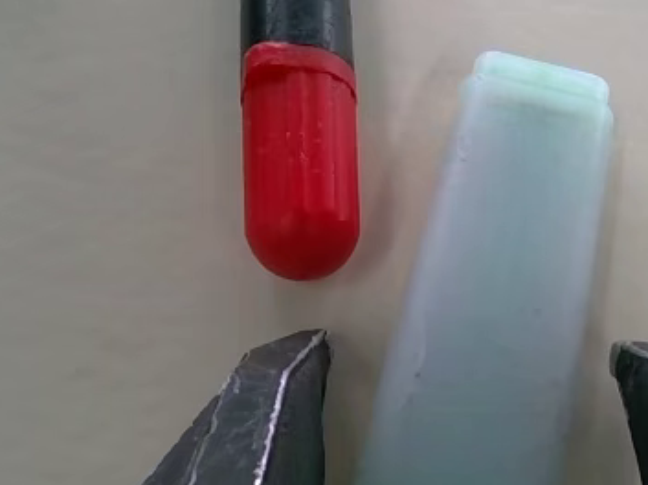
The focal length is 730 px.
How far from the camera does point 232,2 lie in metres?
0.134

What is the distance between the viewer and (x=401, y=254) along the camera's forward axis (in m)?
0.114

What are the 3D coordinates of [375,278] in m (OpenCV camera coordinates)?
(0.008, 0.006, 0.113)

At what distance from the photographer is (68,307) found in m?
0.112

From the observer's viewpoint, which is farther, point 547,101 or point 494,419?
point 547,101

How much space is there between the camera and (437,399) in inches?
3.53

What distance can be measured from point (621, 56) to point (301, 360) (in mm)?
92

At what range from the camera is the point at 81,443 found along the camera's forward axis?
0.103m

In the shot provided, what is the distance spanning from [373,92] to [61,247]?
56mm

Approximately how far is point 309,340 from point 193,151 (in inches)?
1.74

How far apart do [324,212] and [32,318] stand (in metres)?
0.046

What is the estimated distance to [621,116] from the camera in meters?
0.128

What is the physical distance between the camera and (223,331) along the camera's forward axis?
4.33 inches

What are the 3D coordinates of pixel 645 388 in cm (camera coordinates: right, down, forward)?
(4.0, 1.8, 8.4)

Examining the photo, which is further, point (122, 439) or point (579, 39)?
point (579, 39)

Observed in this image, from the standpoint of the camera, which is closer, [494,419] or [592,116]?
[494,419]

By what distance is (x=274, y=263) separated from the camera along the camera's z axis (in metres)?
0.109
